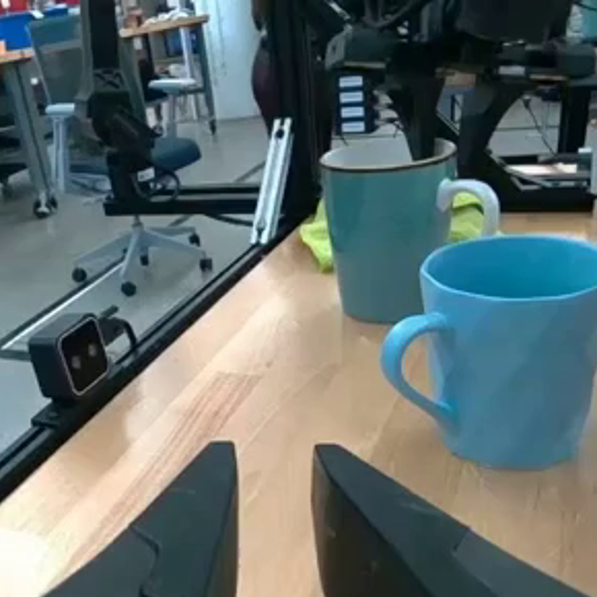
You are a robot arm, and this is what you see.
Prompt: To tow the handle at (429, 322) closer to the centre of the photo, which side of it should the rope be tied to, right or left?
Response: left

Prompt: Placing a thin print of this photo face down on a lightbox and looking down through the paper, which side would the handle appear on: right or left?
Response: left

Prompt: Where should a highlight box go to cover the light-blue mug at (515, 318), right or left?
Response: right

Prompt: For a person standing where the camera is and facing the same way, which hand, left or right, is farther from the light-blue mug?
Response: left

